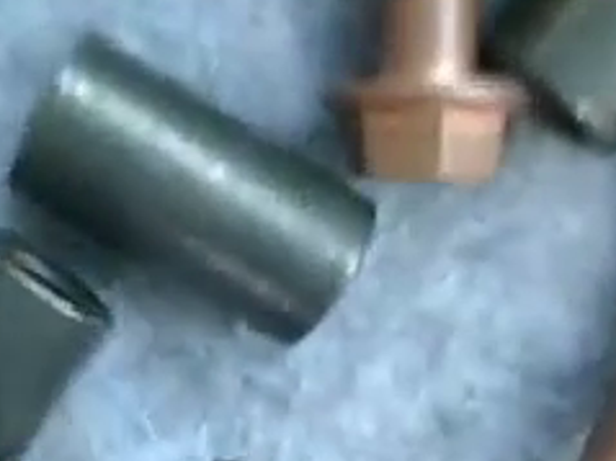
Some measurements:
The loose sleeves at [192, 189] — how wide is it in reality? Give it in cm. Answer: roughly 1.7 cm
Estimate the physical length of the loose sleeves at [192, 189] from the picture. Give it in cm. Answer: I'd say 3.5 cm.
